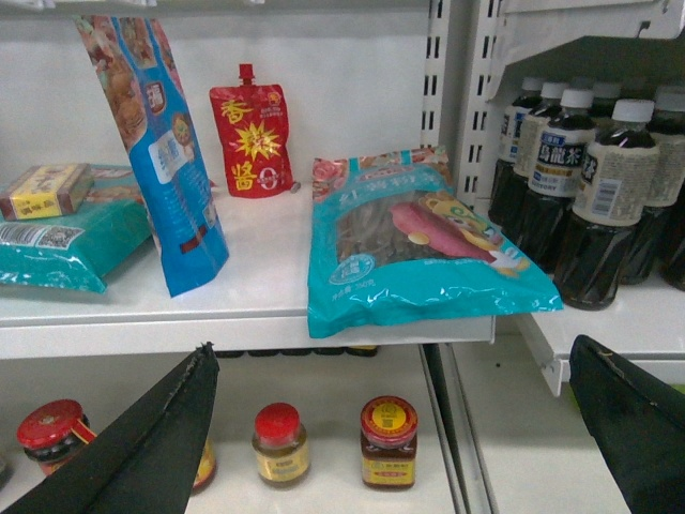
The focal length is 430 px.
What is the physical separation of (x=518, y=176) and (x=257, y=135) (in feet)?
1.177

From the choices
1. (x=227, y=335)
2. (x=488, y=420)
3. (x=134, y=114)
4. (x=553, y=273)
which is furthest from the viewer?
(x=488, y=420)

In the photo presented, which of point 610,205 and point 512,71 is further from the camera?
point 512,71

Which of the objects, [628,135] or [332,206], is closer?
[628,135]

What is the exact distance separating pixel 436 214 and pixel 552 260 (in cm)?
17.8

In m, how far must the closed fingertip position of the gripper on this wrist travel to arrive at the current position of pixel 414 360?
0.706

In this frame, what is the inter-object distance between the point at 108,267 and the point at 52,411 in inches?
9.81

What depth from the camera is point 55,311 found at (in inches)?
15.14

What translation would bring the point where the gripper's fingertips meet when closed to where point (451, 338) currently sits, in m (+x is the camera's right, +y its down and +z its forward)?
(0.079, 0.041, 0.277)

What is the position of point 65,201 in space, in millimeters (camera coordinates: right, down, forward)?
(-278, -63, 417)

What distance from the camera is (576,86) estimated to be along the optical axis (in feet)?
1.535

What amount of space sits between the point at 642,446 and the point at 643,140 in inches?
15.89

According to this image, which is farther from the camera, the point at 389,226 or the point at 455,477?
the point at 455,477

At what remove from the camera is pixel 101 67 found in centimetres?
29.7

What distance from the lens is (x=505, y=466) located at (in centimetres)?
59.2

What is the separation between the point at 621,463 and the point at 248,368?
73.4 cm

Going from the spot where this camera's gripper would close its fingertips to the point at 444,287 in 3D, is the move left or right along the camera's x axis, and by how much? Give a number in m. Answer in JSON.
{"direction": "right", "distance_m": 0.067}

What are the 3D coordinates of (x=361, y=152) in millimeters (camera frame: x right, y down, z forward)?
(15, -177, 668)

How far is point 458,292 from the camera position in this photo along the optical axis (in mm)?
345

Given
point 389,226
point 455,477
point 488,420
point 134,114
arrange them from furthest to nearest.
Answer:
point 488,420, point 455,477, point 389,226, point 134,114

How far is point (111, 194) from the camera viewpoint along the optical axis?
1.574 feet

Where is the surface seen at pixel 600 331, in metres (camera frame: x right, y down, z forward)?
(0.254, 0.067, 0.436)

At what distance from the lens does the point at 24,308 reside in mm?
387

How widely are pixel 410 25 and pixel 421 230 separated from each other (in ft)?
1.128

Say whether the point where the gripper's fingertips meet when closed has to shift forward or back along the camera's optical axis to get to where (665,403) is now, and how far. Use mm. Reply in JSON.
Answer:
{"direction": "back", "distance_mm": 24}

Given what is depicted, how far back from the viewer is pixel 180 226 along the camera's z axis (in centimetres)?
37.7

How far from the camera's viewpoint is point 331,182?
626 millimetres
